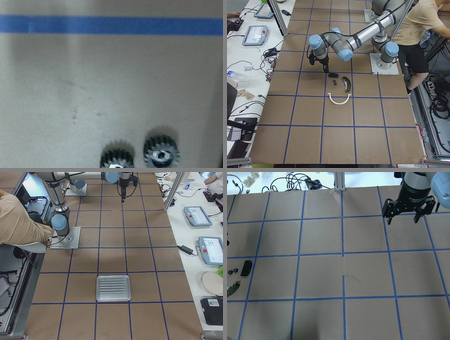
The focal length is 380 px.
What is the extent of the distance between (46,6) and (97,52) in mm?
38

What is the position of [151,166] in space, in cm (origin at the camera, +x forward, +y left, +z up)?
(23.9, -2.5, -5.0)

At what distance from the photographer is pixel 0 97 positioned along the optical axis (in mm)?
226

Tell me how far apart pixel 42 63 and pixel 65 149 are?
59 millimetres

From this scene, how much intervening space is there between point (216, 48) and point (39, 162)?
129 millimetres

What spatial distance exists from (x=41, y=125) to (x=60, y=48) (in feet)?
0.167

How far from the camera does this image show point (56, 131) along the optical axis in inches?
9.32

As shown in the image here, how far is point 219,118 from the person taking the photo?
0.780 ft

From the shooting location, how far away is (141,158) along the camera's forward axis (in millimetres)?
247

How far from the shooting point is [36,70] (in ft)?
0.721

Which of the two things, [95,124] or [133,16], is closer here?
[133,16]

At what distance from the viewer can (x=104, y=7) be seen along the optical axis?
0.207 meters

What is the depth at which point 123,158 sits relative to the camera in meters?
0.239

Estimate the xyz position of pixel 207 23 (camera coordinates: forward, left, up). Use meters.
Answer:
(0.212, -0.054, 0.034)

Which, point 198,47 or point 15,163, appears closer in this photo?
point 198,47

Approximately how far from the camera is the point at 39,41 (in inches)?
8.39

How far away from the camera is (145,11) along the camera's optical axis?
20.8 cm

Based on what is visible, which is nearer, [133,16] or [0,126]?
[133,16]

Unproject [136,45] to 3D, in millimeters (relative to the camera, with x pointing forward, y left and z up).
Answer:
(216, -14, 22)

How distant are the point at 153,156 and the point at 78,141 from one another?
4.7 cm

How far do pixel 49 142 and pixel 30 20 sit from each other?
78 millimetres
